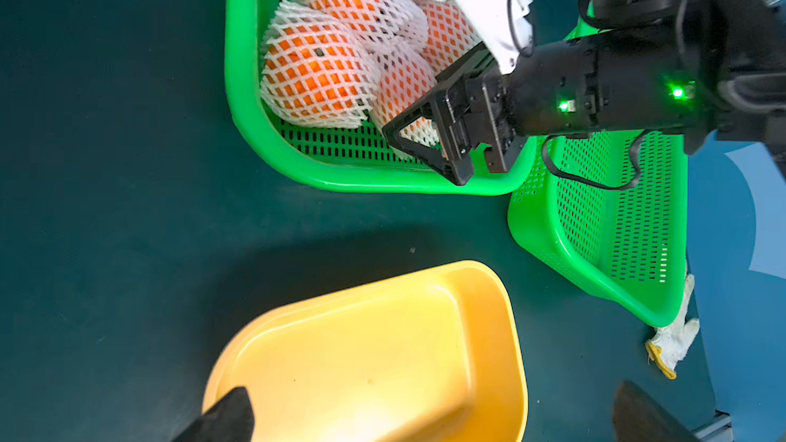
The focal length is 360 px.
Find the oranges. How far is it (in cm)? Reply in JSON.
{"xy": [310, 64], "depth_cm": 24.9}
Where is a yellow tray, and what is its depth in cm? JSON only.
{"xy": [503, 337], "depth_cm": 33.5}
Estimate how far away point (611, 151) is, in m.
0.57
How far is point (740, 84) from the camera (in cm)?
14.9
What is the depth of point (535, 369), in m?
0.42
